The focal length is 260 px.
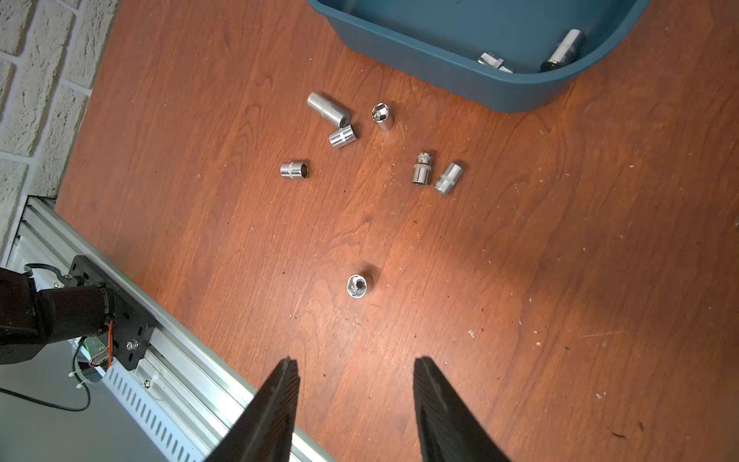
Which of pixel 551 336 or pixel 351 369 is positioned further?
pixel 351 369

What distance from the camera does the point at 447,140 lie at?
0.231m

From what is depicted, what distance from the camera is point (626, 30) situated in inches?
5.51

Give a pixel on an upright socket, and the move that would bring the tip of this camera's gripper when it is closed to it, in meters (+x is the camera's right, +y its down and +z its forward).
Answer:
(359, 286), offset (-0.001, -0.001, 0.144)

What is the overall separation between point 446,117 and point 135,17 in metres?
0.524

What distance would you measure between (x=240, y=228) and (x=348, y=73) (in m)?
0.202

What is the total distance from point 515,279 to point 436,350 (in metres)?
0.084

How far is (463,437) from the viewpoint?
0.198ft

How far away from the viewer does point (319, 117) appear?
0.279 meters

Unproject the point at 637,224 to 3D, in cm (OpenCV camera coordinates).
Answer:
(19.5, -0.2, 18.1)

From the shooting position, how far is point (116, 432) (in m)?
0.341

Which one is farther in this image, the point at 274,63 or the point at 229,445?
the point at 274,63

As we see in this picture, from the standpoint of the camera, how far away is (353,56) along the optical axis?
0.888ft

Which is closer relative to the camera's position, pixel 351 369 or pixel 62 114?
pixel 351 369

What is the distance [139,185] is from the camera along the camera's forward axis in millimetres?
376

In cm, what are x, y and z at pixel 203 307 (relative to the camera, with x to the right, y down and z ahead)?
(-19.0, 8.9, 31.5)

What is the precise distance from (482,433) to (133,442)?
46.3 centimetres

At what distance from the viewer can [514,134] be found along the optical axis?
21.3cm
